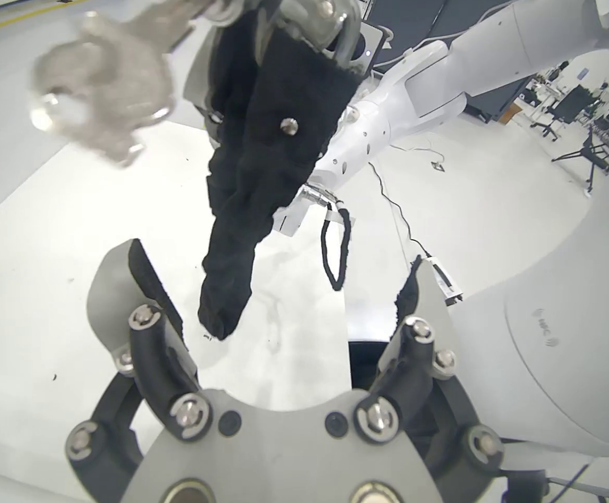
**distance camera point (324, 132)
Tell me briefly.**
Roughly 9.4 centimetres.

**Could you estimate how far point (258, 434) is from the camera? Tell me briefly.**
I'd say 5.5 centimetres.

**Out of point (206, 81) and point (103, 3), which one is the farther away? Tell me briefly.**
That's point (103, 3).

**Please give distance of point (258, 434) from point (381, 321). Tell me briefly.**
roughly 79.1 centimetres

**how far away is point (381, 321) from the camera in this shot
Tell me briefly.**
Somewhere near 78.7 centimetres.

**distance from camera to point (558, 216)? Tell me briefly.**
Close to 261.1 centimetres.

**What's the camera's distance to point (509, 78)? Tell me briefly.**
I'd estimate 32.8 centimetres.

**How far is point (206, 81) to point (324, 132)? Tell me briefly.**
Close to 4.9 centimetres.

